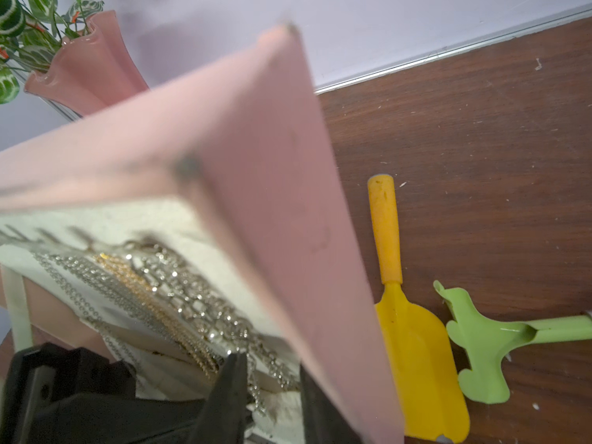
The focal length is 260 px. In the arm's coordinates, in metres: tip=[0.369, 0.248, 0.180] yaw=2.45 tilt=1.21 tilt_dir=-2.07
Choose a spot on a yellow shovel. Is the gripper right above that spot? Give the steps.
Yellow shovel: at (419, 350)
Going straight down, the gripper lands at: (353, 409)
Offset right in the image ~ 0.058 m
Offset up in the image ~ 0.032 m
Image right, in the arm's axes = (cos(yaw), sin(yaw)) = (cos(2.45), sin(2.45)) = (-0.770, 0.638)
Image up, in the arm's axes = (-sin(yaw), cos(yaw)) = (-0.638, -0.770)
Move = offset right * image right + offset up * image up = 0.058 * (-0.770, 0.638) + 0.032 * (-0.638, -0.770) = (-0.065, 0.012) m
Target = tip + move = (0.369, 0.248) + (-0.065, 0.012) = (0.304, 0.260) m
Length of the move = sqrt((-0.065)**2 + 0.012**2) = 0.066 m
Lined up (within 0.02 m)? 0.066 >= 0.02, so no
